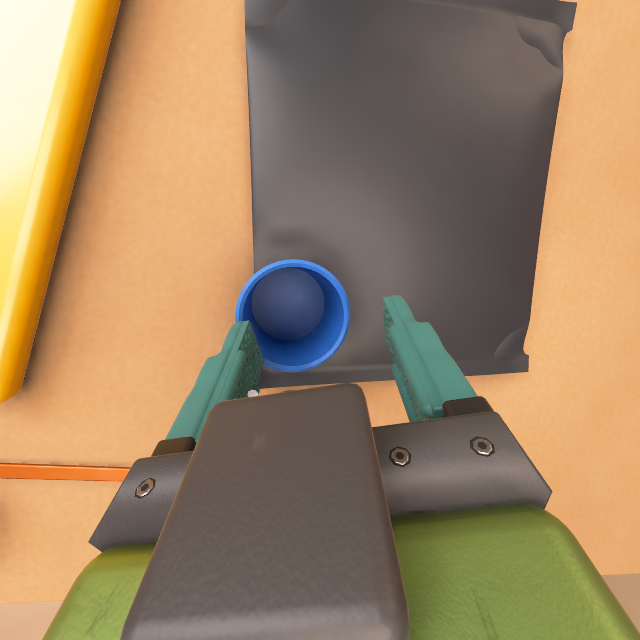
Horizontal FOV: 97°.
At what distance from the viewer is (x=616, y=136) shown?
0.842 feet

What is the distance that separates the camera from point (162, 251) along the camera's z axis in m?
0.207

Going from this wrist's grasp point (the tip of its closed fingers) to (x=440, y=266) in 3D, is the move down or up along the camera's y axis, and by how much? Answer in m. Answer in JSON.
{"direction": "up", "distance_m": 0.049}

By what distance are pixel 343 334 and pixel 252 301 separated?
8.1cm

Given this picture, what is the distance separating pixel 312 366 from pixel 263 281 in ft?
0.259

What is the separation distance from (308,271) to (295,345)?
2.20 inches

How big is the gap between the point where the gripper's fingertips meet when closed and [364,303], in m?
0.083

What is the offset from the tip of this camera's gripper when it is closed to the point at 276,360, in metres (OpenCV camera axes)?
(-0.027, 0.020, 0.018)

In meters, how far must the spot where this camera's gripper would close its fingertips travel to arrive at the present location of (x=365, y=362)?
0.099

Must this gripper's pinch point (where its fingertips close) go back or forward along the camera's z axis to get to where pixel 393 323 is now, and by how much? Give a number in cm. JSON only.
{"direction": "back", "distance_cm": 3.1}

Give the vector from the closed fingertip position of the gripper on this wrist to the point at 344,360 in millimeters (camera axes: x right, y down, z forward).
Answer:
(21, 29, 82)

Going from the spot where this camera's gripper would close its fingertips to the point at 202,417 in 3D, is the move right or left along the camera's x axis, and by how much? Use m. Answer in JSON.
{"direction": "left", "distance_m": 0.040}

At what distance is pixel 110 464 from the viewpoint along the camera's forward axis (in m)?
0.225

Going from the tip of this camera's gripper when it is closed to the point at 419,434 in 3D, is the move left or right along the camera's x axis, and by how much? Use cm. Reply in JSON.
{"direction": "right", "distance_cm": 2.4}

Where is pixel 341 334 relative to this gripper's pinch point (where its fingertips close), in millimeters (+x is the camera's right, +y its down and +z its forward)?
(14, 3, 16)

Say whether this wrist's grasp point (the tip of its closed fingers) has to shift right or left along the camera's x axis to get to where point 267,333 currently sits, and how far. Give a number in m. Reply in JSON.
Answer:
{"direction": "left", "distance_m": 0.041}

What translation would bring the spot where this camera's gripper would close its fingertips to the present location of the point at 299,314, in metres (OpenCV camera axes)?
(-0.016, -0.010, 0.064)

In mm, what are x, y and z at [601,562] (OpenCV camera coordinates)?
(345, 297, 347)

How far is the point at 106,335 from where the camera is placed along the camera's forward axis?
0.209m

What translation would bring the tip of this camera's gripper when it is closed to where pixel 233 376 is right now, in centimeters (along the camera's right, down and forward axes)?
(-3.5, 1.8, -4.2)
